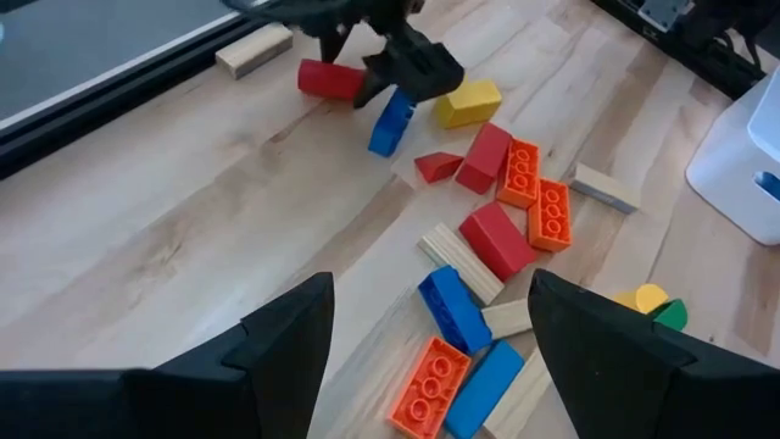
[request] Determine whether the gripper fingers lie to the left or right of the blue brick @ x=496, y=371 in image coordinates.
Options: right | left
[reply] left
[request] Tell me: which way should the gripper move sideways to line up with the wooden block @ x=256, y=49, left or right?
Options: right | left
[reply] left
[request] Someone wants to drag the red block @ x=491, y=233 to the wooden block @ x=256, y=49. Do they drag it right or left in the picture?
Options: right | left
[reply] left
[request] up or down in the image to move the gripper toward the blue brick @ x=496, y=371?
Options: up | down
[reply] down
